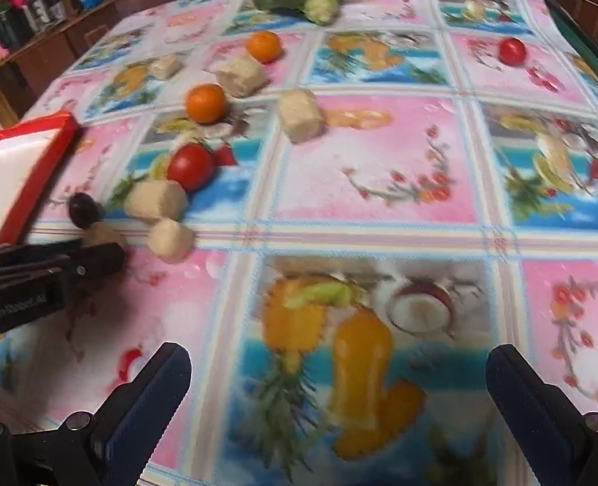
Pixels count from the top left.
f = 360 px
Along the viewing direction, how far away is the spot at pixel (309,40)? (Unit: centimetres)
33.9 cm
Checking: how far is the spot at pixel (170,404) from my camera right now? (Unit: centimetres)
9.1 cm
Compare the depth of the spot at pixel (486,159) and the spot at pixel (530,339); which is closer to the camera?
the spot at pixel (530,339)
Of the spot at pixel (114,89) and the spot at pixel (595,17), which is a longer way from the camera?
the spot at pixel (595,17)
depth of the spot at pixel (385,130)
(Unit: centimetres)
23.5 cm
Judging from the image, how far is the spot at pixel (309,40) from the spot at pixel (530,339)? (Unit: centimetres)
34.8 cm
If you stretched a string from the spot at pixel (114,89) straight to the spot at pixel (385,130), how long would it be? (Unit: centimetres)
34.2 cm
